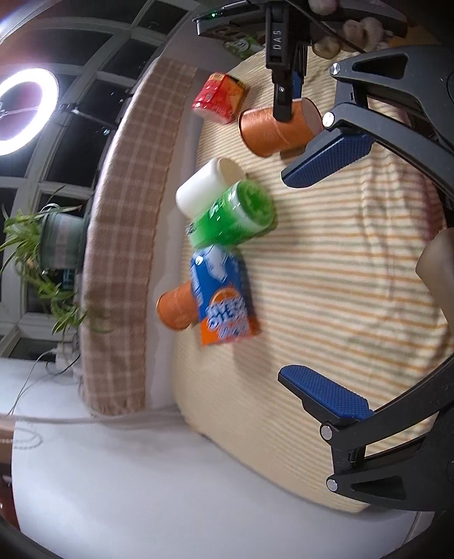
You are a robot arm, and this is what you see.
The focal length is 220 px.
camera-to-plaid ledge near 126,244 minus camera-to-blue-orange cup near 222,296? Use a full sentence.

Depth-wise, the plaid ledge near 126,244 exceeds the blue-orange cup near 222,296 by 4.9 inches.

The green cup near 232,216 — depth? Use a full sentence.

The camera is separated from the green cup near 232,216 by 9.1 inches.

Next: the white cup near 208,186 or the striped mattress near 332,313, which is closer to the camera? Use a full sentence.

Of the white cup near 208,186 and the striped mattress near 332,313, the shallower in depth is the striped mattress.

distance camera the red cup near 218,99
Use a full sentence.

Along the camera's viewing axis, the red cup near 218,99 is 11.4 inches out.

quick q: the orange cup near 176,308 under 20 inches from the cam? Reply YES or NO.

YES

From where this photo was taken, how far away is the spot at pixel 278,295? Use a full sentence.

The z-distance from the camera to the spot at pixel 278,295 is 9.6 inches.

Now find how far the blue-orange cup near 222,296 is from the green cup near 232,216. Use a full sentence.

Measured in 3D, the distance from the green cup near 232,216 to the blue-orange cup near 222,296 is 3.6 inches.

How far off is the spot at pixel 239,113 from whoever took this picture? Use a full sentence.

The spot at pixel 239,113 sits 13.0 inches from the camera.

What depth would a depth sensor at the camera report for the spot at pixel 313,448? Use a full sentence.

As far as I can tell, the spot at pixel 313,448 is 6.6 inches from the camera.

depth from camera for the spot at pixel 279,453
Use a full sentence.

The spot at pixel 279,453 lies at roughly 7.9 inches from the camera.

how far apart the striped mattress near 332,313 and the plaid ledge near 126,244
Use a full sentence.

The Euclidean distance from the striped mattress near 332,313 to the plaid ledge near 126,244 measures 14.0 inches.

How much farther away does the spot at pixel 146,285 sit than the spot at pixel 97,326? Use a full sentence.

The difference in camera distance, the spot at pixel 146,285 minus the spot at pixel 97,326, is 2.4 inches.

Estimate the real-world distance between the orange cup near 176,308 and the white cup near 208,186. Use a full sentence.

The real-world distance between the orange cup near 176,308 and the white cup near 208,186 is approximately 7.2 inches.

